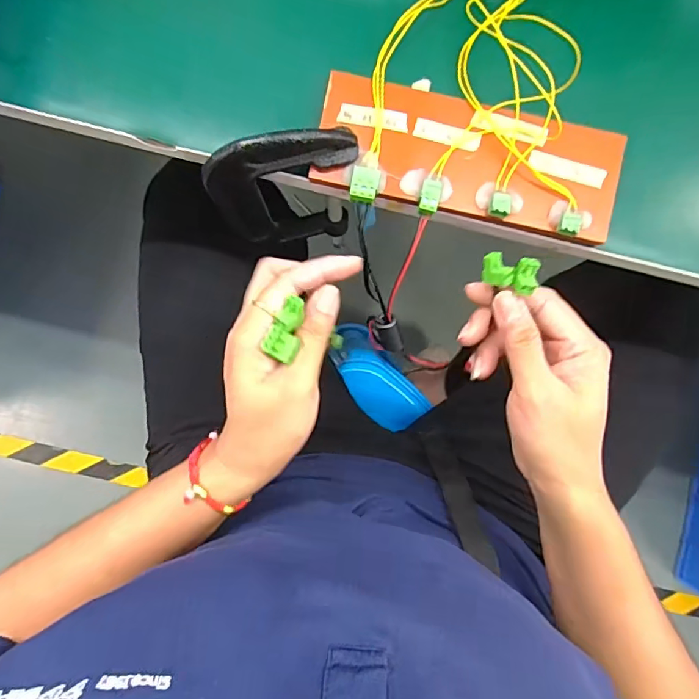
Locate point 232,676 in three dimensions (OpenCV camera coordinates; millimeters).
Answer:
(-46, 128, 194)

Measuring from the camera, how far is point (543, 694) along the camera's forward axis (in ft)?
0.692

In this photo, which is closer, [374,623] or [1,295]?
[374,623]

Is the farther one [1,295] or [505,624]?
[1,295]

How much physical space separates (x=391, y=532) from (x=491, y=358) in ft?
0.415

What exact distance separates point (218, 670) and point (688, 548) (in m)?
1.178

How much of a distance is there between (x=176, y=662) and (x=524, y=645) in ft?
0.512

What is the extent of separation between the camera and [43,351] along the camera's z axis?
3.704 feet

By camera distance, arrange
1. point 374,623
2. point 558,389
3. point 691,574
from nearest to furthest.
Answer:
point 374,623, point 558,389, point 691,574

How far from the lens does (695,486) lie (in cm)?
104.1

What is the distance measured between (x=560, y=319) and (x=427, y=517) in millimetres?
180

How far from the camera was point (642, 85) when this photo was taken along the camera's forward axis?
0.439 meters

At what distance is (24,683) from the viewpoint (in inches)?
7.69

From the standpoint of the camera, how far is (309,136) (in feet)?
0.935

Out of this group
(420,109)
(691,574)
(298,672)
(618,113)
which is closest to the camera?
(298,672)

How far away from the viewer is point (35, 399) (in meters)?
1.050

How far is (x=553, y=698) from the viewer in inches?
8.34

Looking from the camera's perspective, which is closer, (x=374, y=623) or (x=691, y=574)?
(x=374, y=623)

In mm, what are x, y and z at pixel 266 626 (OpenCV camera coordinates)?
(-35, 118, 210)

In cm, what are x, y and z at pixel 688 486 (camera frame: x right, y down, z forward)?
(73.4, 29.7, 105.8)

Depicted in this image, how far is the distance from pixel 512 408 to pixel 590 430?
45 mm

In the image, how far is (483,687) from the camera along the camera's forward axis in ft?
0.677

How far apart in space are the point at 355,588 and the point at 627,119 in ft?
1.576
